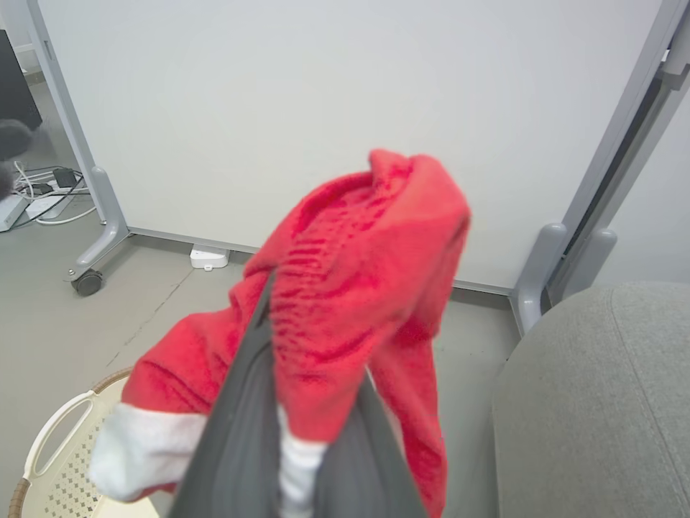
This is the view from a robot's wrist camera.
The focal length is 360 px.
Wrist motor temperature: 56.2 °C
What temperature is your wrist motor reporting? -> 56.2 °C
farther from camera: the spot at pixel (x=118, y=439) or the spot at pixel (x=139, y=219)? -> The spot at pixel (x=139, y=219) is more distant.
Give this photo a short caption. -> Gripper holding a red and white cloth
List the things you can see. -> I can see a red and white cloth, a dark gripper, a wheeled whiteboard, a cream basket, a grey upholstered piece, and some cables and white boxes on the floor.
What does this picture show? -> My dark gripper is holding up a piece of red and white cloth in front of a whiteboard on wheels, with a cream basket below and a grey upholstered piece to the right.
